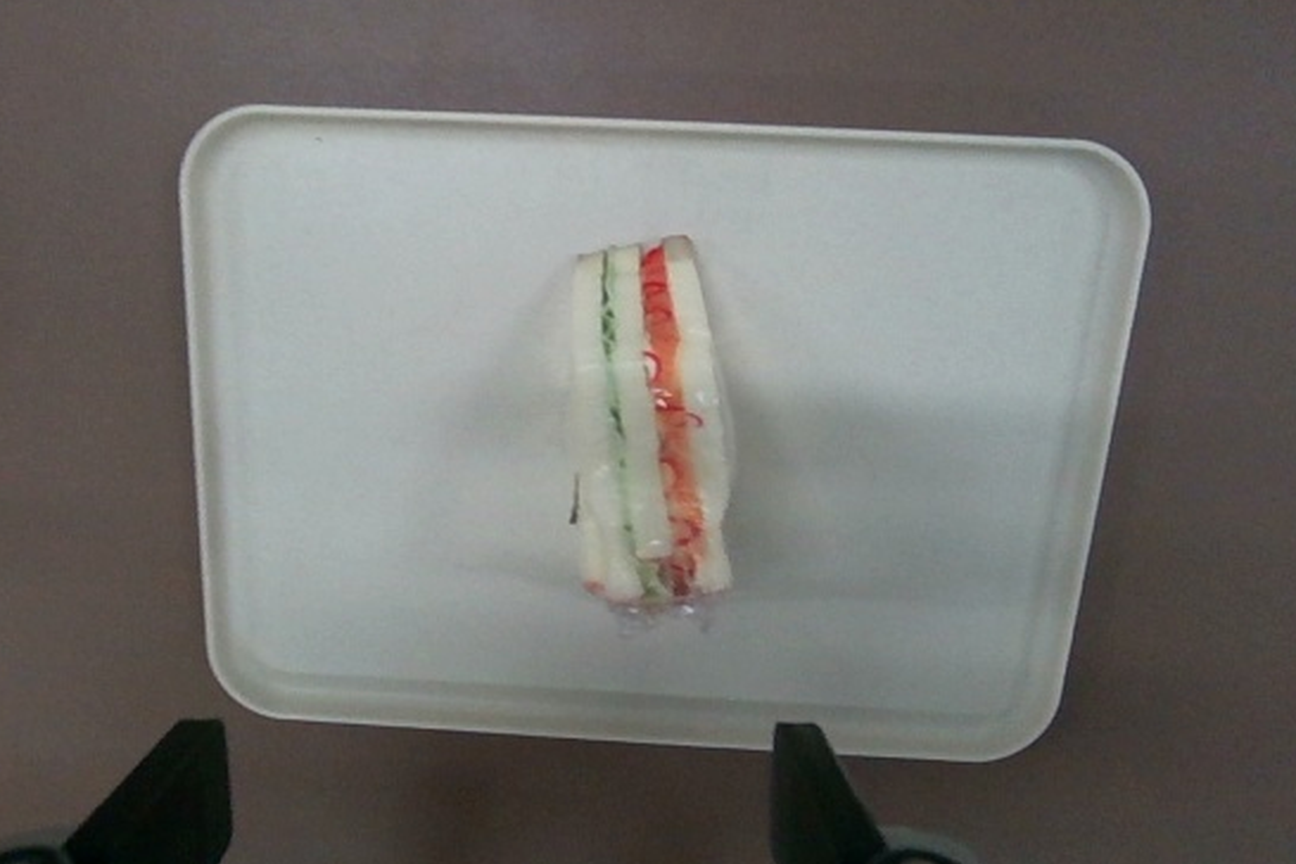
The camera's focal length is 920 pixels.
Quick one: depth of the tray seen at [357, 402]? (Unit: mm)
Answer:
392 mm
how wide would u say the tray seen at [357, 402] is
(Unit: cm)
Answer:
27 cm
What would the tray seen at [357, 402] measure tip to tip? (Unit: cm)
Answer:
38 cm
